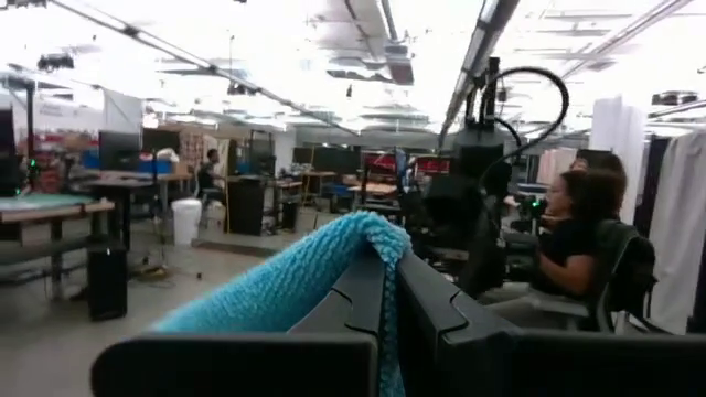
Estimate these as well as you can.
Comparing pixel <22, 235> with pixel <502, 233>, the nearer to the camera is pixel <502, 233>.
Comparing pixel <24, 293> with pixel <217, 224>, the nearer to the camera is pixel <24, 293>.
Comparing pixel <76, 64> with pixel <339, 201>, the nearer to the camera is pixel <76, 64>.
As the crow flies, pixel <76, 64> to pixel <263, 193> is 9.7 ft.
